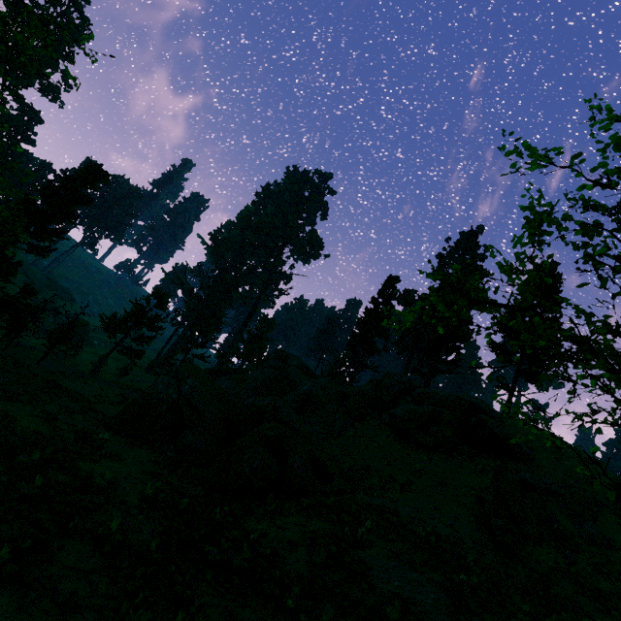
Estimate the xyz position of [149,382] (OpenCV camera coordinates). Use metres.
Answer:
(-26.76, 12.05, 51.75)

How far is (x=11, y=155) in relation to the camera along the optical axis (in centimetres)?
7062

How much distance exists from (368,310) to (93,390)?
29.5m

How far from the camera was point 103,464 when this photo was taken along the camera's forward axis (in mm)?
11828

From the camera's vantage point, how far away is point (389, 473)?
17641mm

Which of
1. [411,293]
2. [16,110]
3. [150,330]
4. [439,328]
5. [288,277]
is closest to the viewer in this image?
[439,328]

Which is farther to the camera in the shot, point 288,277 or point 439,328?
point 288,277

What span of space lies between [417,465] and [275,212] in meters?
65.8

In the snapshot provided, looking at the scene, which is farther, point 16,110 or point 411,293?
point 16,110

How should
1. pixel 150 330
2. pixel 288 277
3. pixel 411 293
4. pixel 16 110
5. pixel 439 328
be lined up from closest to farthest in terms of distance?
pixel 439 328, pixel 150 330, pixel 411 293, pixel 288 277, pixel 16 110

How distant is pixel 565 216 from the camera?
350 cm

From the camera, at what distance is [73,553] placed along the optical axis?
20.3ft

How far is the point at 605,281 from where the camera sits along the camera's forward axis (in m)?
3.49

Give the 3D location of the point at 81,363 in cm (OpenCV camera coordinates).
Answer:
(-3438, 796, 4672)

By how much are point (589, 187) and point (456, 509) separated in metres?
16.4

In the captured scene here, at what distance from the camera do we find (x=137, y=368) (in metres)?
59.7

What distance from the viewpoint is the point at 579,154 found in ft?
10.8

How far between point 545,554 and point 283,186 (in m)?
73.3

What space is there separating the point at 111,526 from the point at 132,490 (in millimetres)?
3949

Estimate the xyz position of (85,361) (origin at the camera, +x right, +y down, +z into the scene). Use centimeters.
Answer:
(-3500, 794, 4838)

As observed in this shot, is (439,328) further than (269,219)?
No

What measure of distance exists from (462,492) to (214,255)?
7229 cm

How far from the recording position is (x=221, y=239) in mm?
74438
